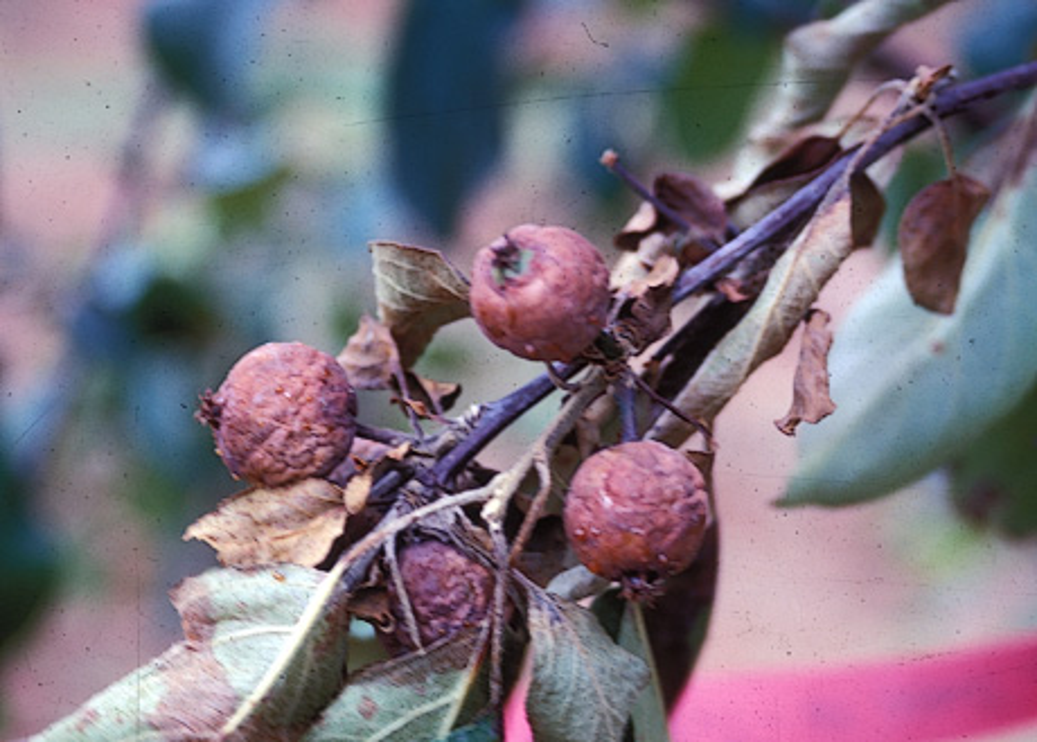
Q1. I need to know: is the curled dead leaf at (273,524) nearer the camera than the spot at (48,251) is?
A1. Yes.

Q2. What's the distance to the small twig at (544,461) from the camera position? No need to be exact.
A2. 27 centimetres.

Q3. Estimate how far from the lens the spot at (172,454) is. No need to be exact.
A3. 34 centimetres.

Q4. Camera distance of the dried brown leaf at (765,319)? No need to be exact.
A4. 29 centimetres.

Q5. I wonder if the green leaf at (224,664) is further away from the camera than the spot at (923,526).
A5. No.

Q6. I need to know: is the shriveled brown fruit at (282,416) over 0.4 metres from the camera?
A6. No.

